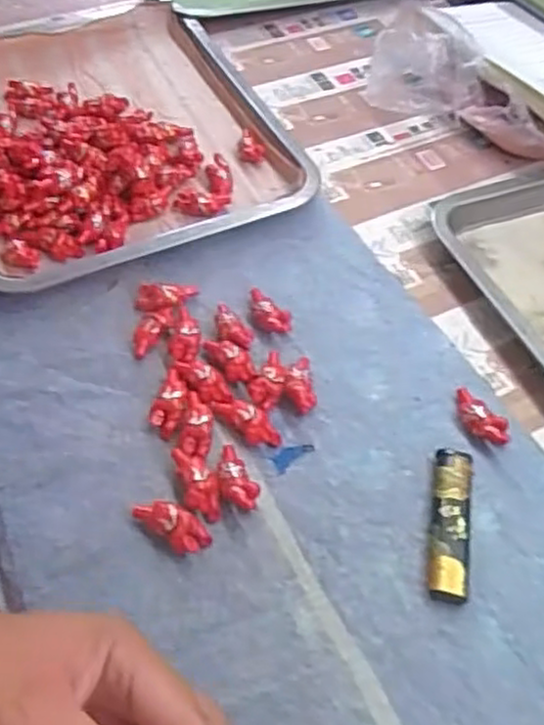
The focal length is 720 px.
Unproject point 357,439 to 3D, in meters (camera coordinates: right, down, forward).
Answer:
(0.049, 0.043, 0.430)

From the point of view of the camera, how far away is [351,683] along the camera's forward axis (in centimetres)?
35.7

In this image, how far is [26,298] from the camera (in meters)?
0.469

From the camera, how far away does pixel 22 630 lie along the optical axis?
0.291 meters

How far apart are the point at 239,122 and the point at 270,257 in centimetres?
14.6

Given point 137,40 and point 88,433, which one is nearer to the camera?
point 88,433

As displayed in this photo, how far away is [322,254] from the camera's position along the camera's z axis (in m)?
0.512

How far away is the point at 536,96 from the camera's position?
1.778ft

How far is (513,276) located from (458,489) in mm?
180

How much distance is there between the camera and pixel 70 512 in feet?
1.291

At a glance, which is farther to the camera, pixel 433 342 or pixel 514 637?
pixel 433 342

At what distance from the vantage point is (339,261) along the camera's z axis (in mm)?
509

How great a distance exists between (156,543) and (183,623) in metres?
0.041

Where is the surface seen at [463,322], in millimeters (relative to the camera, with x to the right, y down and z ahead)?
(127, -28, 485)

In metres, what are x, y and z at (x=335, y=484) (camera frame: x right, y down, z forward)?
(0.035, 0.066, 0.415)

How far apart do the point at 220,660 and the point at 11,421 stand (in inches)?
6.97

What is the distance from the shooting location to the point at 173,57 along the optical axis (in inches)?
25.06

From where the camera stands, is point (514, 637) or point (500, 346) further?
point (500, 346)

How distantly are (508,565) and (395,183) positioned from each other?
0.972 feet

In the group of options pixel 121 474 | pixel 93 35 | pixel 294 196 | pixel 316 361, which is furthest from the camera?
pixel 93 35

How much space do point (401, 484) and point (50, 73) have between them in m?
0.482

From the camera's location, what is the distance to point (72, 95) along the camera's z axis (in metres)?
0.587

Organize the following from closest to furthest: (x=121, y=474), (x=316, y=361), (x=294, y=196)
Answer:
(x=121, y=474), (x=316, y=361), (x=294, y=196)
